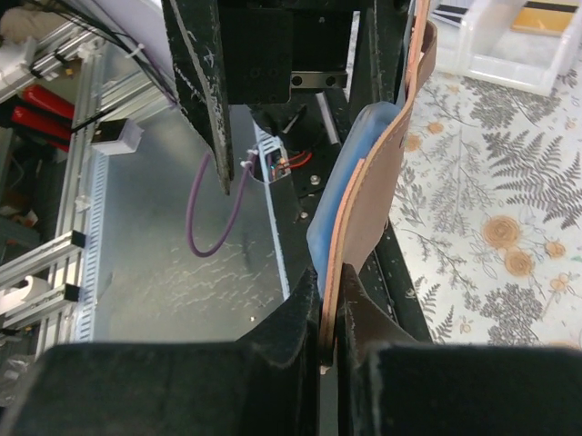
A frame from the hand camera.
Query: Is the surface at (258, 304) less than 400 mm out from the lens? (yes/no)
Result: no
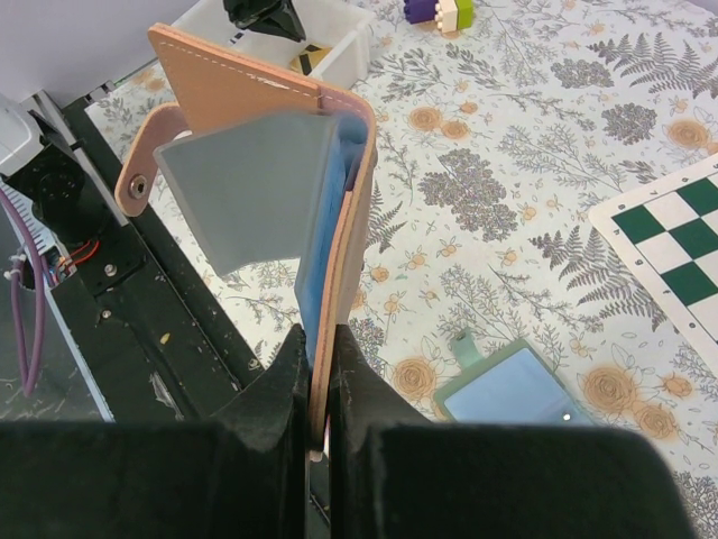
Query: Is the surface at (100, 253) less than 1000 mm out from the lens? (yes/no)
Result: yes
